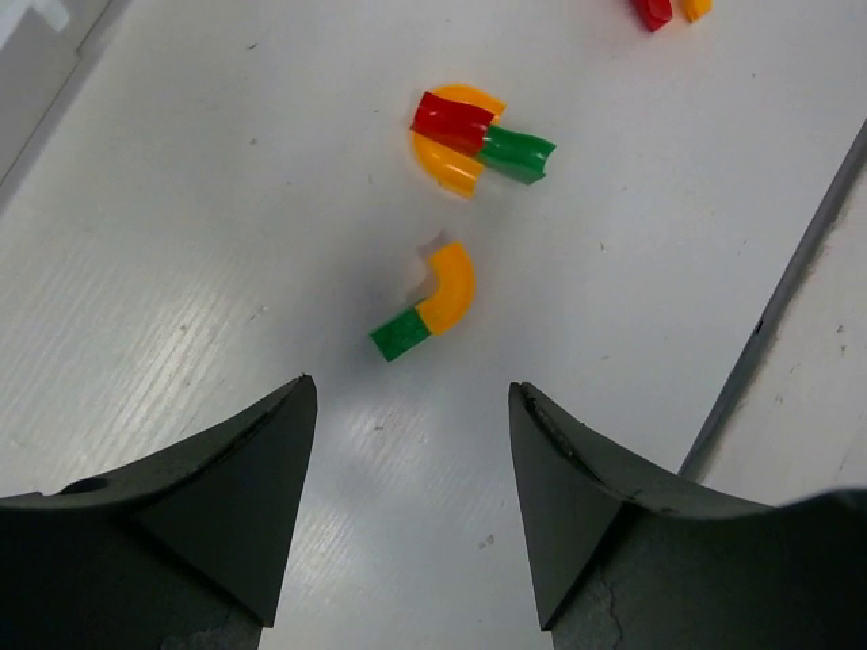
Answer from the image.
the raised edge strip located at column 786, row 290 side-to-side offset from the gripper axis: right by 21.5 cm
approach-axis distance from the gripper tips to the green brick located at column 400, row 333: 7.2 cm
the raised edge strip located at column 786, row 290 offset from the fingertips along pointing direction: 13.7 cm
